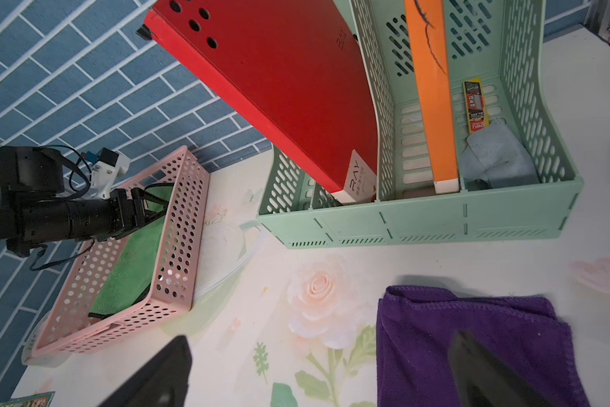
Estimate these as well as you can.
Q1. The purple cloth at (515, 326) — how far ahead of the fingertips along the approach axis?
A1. 0.103 m.

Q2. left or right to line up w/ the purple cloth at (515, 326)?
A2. Right.

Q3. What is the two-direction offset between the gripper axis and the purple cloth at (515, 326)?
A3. Right: 0.186 m; down: 0.123 m.

